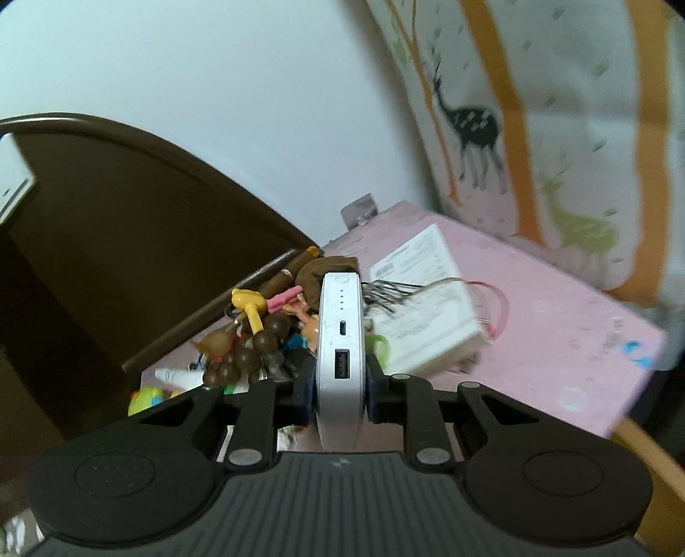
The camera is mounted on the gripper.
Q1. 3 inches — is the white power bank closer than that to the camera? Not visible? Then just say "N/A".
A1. no

